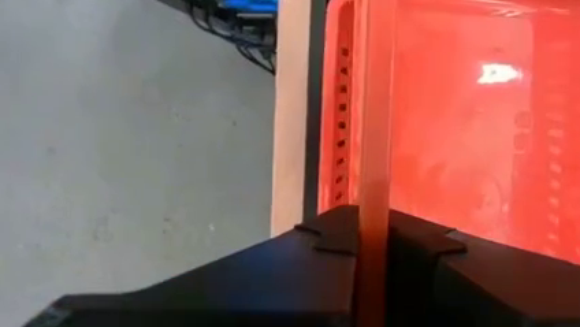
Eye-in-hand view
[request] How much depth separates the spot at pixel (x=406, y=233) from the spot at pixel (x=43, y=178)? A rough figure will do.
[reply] 1034 millimetres
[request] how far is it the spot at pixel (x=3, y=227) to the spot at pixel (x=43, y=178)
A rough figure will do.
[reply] 170 millimetres
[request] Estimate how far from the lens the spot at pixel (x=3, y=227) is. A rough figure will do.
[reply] 1145 millimetres
